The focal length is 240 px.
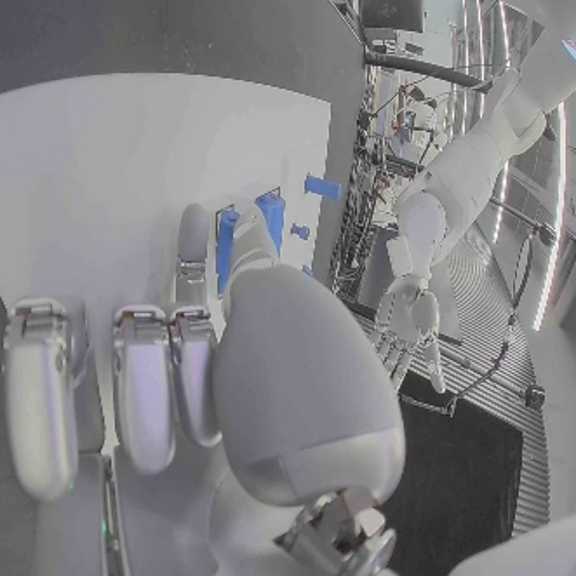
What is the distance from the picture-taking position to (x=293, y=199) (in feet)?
0.84

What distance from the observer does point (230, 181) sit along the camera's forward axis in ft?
0.51

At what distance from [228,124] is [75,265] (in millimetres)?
118

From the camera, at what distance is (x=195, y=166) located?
123 mm

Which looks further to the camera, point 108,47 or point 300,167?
point 300,167

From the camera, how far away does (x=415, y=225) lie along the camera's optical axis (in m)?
0.35

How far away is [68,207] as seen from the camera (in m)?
0.06

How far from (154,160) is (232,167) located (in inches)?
2.57

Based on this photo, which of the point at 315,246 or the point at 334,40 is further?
the point at 315,246

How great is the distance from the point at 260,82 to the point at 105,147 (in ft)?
0.44

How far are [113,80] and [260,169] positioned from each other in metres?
0.13

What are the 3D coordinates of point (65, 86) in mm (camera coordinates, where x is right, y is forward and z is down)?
(-81, 48, -63)

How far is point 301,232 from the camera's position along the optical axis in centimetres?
26.2

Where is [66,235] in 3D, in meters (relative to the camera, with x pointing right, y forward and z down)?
(-0.089, 0.066, -0.017)

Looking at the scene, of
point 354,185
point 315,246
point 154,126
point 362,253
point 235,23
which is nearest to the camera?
point 154,126

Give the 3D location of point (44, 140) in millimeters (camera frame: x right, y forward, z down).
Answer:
(-86, 47, -44)

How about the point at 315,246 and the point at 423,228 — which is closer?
the point at 423,228

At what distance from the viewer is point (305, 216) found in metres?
0.31

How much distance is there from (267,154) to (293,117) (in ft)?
0.20

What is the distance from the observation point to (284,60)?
183 mm

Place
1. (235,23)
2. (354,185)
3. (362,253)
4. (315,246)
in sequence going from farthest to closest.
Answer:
(362,253) → (354,185) → (315,246) → (235,23)

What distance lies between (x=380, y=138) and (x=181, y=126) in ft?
2.92

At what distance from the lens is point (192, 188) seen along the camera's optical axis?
0.12 m
